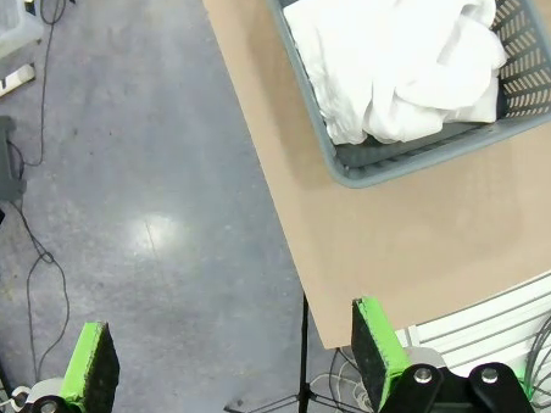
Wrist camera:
How far is the point at (68, 76) from where the picture was taken?
1433 mm, roughly.
Guess how far the point at (384, 93) is from the lens.
About 350 mm from the camera.
The point at (533, 338) is how far from the camera?
Estimated at 590 mm.
Which of the point at (79, 122) and the point at (394, 52) is at the greater distance from the camera?
The point at (79, 122).
Would the point at (399, 11) be more than 490 mm from the camera in this shot?
no
i need the depth for the point at (124, 402)
I'd estimate 1535 mm.
How much is the distance from the point at (124, 402) to the point at (68, 76)?
Estimated: 1264 mm.
